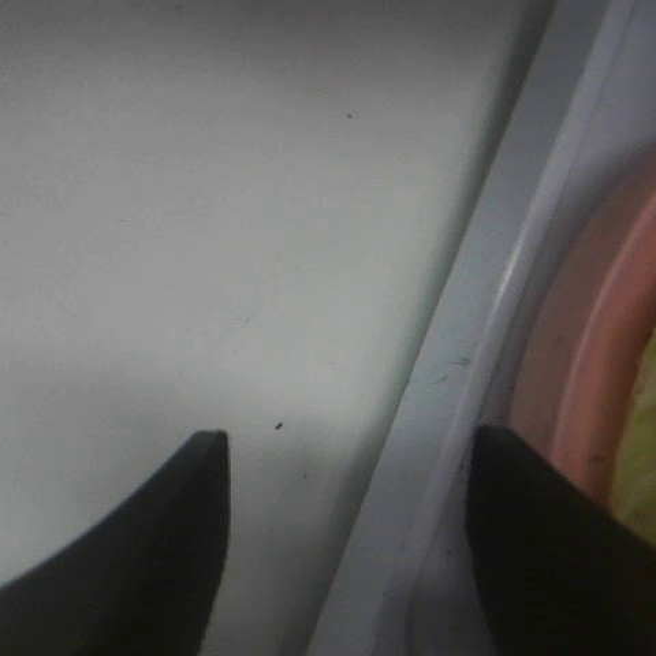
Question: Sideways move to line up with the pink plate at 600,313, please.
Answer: Roughly 6 cm to the right.

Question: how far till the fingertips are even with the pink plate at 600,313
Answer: Roughly 4 cm ahead of the tips.

